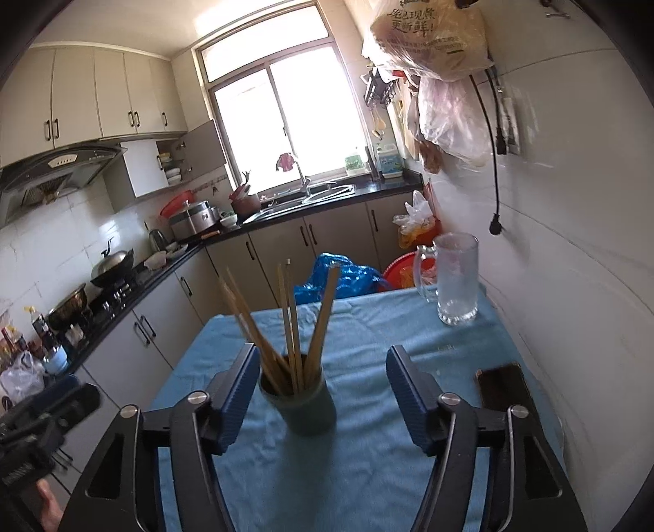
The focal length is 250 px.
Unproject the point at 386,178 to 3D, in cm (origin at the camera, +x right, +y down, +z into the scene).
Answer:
(45.5, -73.8, 163.2)

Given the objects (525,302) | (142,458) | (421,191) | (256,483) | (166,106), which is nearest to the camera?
(142,458)

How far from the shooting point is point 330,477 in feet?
0.80

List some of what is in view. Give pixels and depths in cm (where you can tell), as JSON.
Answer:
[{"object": "dark phone", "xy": [502, 388], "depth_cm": 26.0}, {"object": "blue plastic bag", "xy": [343, 279]}, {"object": "glass mug", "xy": [456, 282]}]

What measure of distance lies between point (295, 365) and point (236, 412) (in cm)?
23.3

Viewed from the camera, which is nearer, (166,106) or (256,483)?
(256,483)

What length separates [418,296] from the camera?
52.3cm

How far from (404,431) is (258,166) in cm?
210.2

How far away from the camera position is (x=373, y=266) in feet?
4.96

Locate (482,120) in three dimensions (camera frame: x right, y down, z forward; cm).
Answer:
(36.0, -36.5, 38.9)

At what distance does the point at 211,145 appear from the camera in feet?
5.67

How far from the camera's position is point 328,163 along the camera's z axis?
181.9cm

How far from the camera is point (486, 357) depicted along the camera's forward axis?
0.33m

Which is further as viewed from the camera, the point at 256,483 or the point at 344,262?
the point at 344,262

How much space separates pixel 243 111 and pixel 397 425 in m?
2.27

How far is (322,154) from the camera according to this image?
1791 mm

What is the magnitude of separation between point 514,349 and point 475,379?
9.9cm

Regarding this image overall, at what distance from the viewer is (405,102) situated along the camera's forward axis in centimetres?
79.5
